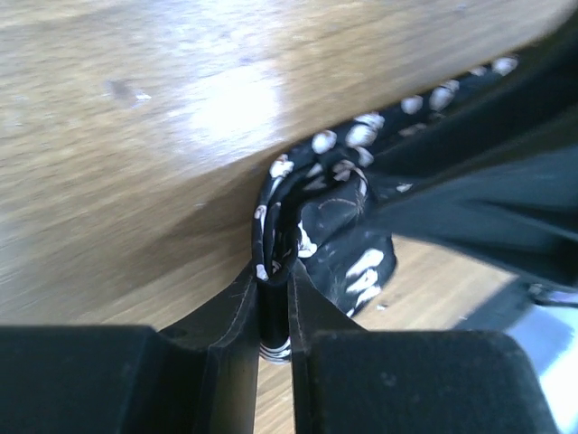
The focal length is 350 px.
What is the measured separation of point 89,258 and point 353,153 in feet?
0.38

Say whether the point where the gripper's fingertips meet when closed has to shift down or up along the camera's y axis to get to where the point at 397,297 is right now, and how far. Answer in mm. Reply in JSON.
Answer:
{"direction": "down", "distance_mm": 41}

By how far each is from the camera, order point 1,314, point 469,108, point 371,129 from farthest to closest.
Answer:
point 371,129, point 469,108, point 1,314

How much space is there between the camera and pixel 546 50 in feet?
0.44

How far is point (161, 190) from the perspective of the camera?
0.437 ft

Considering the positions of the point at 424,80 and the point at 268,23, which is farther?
the point at 424,80

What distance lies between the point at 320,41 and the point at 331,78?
16 millimetres

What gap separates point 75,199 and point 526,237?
6.54 inches

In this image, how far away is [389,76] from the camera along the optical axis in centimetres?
17.1

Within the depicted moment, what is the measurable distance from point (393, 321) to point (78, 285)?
0.24 meters

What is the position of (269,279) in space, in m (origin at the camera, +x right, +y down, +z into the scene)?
(-0.007, 0.020, 0.119)

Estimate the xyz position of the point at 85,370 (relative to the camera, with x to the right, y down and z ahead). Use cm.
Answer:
(-1.8, 1.3, 3.1)

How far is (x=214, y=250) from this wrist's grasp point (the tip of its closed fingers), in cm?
3.0

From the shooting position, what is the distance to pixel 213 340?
68mm

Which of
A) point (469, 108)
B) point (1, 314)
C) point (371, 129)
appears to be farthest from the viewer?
point (371, 129)

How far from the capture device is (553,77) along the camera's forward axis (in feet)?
0.43

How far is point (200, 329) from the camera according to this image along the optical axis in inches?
2.98

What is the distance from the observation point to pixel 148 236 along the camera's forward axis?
0.454 feet

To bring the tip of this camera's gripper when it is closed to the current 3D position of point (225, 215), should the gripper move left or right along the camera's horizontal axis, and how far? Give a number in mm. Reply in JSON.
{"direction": "left", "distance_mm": 22}

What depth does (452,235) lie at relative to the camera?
143 millimetres

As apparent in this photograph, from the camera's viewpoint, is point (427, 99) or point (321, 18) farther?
point (427, 99)

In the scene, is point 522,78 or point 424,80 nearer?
point 522,78

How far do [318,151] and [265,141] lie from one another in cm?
2.5

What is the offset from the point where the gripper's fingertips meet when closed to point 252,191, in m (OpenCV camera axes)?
(-0.011, -0.032, 0.007)

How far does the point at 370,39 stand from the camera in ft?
0.51

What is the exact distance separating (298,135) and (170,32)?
2.57 inches

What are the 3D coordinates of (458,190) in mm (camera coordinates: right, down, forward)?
(61, -11, 128)
